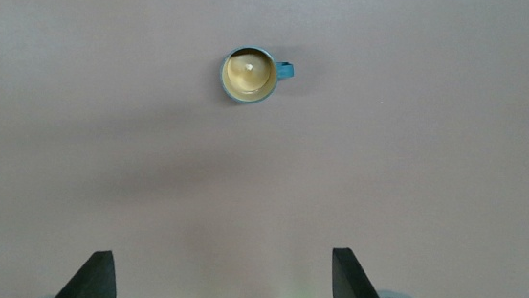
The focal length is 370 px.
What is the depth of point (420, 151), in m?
0.64
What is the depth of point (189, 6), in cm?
59.6
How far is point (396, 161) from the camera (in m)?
0.65
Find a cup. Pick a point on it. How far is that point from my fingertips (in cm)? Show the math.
Where the fingertips would meet: pixel (223, 256), depth: about 16.4 cm
Cup: pixel (251, 72), depth: about 61.2 cm
Forward = object depth - fingertip depth = 61.2 - 16.4 = 44.8 cm
Right of the fingertips: about 1.5 cm
Down from the fingertips: about -14.0 cm
Total distance = sqrt(forward^2 + right^2 + down^2) = sqrt(44.8^2 + 1.5^2 + (-14.0)^2) = 47.0 cm
